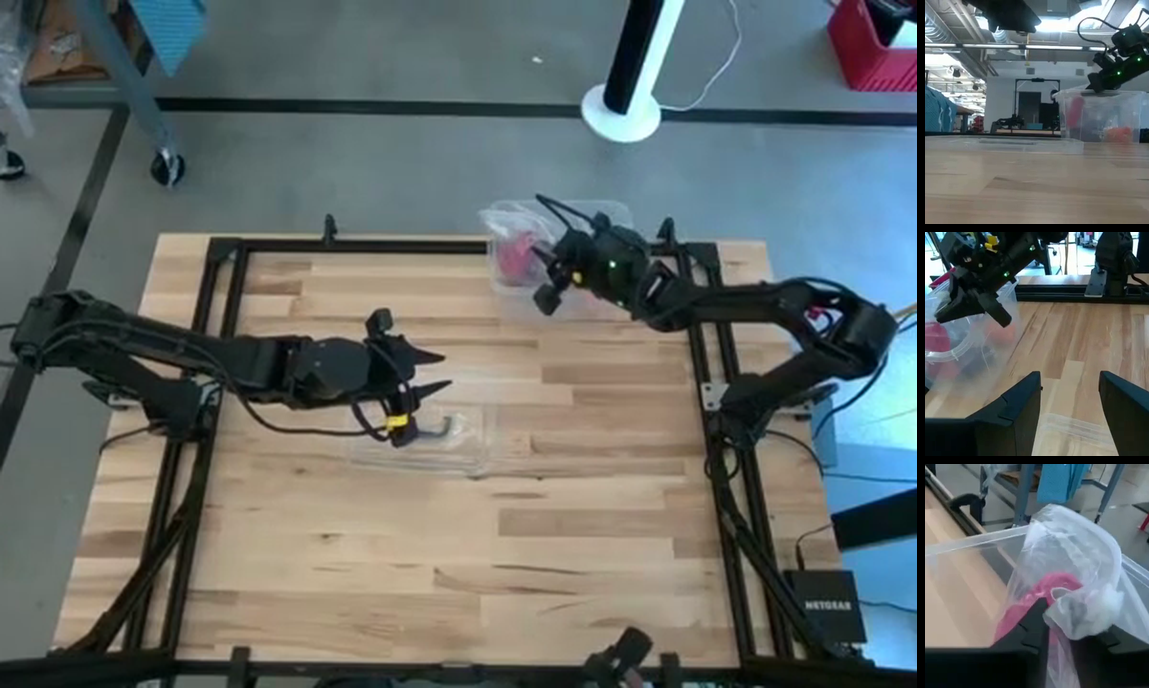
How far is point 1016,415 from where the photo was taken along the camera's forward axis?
6.2 centimetres

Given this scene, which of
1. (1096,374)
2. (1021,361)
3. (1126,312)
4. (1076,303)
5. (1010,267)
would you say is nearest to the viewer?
(1010,267)

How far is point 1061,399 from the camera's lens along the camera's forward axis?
366mm

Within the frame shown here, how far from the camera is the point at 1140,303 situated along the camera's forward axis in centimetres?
52.9

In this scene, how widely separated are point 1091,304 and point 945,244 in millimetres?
406

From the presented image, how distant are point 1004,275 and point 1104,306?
13.61 inches

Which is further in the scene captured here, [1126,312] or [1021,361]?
[1126,312]

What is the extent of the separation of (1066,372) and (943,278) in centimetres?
255.7

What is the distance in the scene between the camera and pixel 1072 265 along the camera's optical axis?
2746 millimetres

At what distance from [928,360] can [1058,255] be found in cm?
291.4

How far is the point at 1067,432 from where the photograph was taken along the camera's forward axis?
12.55 inches

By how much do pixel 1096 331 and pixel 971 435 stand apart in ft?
1.557

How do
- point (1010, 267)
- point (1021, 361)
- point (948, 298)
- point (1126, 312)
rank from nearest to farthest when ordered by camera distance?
point (1010, 267) → point (948, 298) → point (1021, 361) → point (1126, 312)

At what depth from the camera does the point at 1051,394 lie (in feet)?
1.241

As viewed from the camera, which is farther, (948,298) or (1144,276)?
(1144,276)

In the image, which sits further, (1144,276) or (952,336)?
(1144,276)

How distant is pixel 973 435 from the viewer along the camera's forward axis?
0.119 ft

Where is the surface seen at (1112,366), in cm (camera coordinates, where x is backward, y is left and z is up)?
(-39.8, -15.2, -4.6)

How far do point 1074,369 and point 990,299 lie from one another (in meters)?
0.223

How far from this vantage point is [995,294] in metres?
0.317

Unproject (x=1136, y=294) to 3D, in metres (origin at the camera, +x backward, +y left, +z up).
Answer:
(-0.538, -0.274, 0.135)

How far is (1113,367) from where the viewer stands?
395 mm

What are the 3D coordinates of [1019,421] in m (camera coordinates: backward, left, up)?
(-0.065, 0.005, -0.025)
